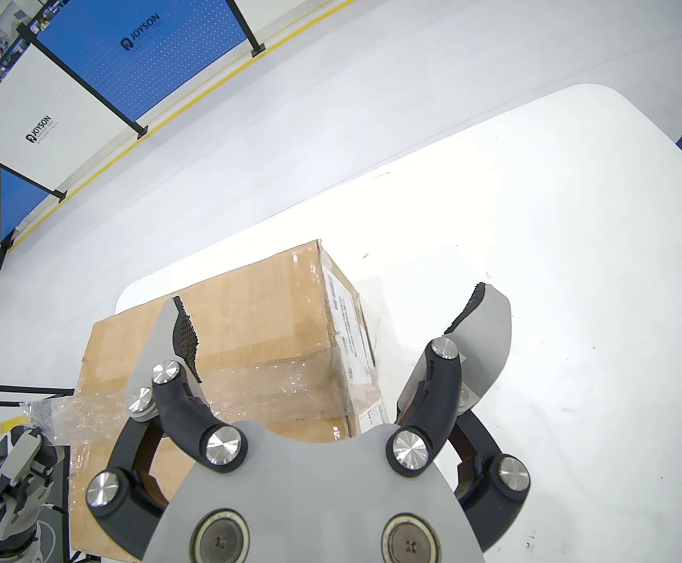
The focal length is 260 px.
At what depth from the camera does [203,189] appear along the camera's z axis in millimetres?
1752

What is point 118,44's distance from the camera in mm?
1896

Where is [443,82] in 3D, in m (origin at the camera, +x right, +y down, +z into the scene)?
(0.640, -1.023, 1.297)

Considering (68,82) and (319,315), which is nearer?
(319,315)

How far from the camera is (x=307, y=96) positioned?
5.540 feet

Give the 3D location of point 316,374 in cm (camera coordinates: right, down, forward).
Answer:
(-0.7, 7.2, 18.1)

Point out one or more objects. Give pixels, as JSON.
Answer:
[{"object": "clear tape", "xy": [276, 378]}, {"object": "white label", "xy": [351, 330]}]

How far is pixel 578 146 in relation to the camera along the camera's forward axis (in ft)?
1.035

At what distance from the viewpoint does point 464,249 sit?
33.3 cm

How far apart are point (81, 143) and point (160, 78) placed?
1.115 m

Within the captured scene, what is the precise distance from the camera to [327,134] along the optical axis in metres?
1.484

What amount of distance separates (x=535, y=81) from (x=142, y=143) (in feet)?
10.150

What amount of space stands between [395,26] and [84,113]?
2810mm

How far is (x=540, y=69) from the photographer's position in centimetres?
110.2

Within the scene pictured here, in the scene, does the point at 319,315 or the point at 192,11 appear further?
the point at 192,11

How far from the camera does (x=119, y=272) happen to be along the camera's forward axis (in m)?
1.811

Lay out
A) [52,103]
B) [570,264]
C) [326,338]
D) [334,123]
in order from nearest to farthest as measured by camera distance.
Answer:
[326,338] → [570,264] → [334,123] → [52,103]

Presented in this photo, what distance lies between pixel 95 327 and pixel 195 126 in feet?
7.828
